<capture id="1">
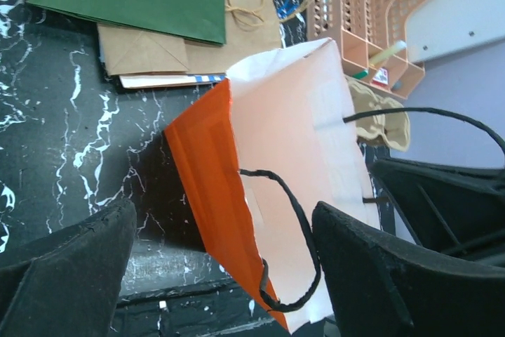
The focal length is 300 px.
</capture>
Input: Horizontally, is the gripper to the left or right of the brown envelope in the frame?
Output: Right
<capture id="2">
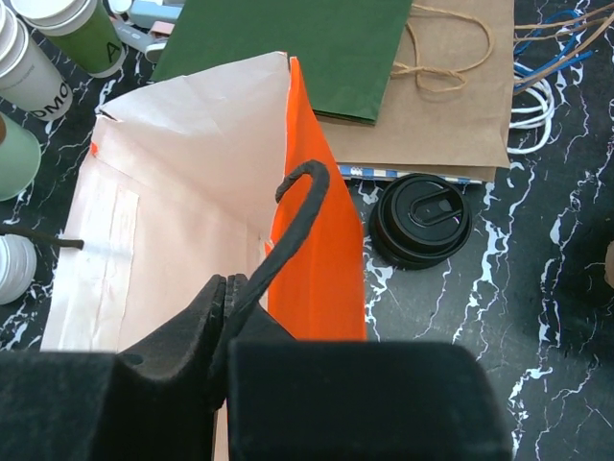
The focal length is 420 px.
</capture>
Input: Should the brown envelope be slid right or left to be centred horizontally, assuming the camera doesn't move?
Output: Left
